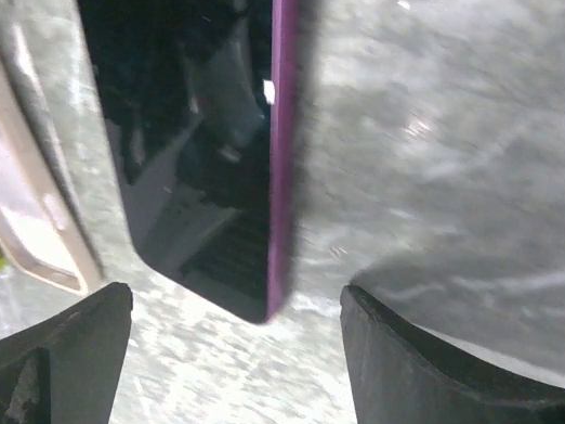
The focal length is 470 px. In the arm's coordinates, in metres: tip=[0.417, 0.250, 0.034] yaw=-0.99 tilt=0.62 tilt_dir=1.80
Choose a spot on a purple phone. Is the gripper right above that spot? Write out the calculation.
Purple phone: at (187, 35)
Where the gripper would land: (257, 269)
Offset right in the image ≈ -0.022 m
Offset up in the image ≈ 0.072 m
Image right, in the arm's axes = (cos(yaw), sin(yaw)) = (cos(-0.99), sin(-0.99)) = (0.549, -0.836)
Image up, in the arm's axes = (-sin(yaw), cos(yaw)) = (0.836, 0.549)
Move = offset right · image right + offset up · image up = -0.022 · (0.549, -0.836) + 0.072 · (0.836, 0.549) = (0.048, 0.058) m
New position = tip + move = (0.417, 0.250) + (0.048, 0.058) = (0.465, 0.308) m
Length of the move = √(0.048² + 0.058²) = 0.075 m
Lined up (within 0.02 m)? 0.075 ≥ 0.02, so no
